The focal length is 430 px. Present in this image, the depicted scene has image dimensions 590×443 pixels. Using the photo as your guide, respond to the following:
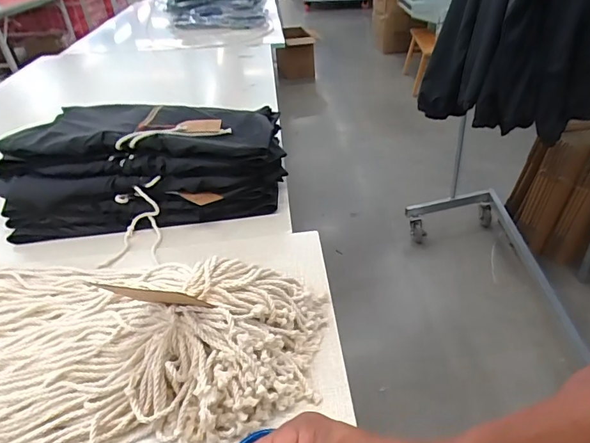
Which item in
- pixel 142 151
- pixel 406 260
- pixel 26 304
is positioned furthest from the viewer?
pixel 406 260

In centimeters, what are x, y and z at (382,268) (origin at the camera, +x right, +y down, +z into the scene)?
(41.2, 22.0, 196.9)

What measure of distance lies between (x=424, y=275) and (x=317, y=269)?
126.0 cm

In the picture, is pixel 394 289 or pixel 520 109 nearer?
pixel 520 109

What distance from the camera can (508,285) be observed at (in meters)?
1.896

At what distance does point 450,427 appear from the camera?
1.228 meters

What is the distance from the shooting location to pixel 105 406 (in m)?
0.582

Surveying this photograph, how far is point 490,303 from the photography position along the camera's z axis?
72.15 inches

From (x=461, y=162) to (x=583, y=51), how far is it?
1018mm

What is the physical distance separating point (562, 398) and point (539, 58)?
37.80 inches

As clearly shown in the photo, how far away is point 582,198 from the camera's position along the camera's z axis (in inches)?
63.45

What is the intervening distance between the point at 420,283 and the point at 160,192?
52.69 inches

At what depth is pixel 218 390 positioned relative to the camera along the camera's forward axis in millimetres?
554

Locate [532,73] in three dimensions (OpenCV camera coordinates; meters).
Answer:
(0.582, -0.361, 0.998)

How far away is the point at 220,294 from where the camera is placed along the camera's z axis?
2.042ft

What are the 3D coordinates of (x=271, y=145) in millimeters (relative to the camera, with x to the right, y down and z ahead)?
(-53, -177, 1010)

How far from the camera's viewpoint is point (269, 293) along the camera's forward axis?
0.651 m

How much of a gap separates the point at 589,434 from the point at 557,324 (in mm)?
1600

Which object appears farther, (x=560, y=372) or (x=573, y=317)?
(x=573, y=317)

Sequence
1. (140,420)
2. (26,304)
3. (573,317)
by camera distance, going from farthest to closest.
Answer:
1. (573,317)
2. (26,304)
3. (140,420)

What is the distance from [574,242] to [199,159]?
5.233 ft

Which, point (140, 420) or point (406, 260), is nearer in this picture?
point (140, 420)

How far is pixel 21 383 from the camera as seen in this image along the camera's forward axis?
2.008ft
